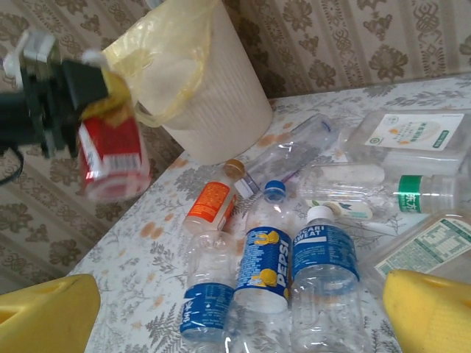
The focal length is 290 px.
If arms enter from the left and right edges of the photo and the nearer arm always does the grasp, should the left arm take the squarish bottle seen at (327, 319)?

No.

From the wrist camera's view, on which side of the gripper, left or right, could another object sit while sharing the squarish bottle seen at (327, 319)'s side?

Right.

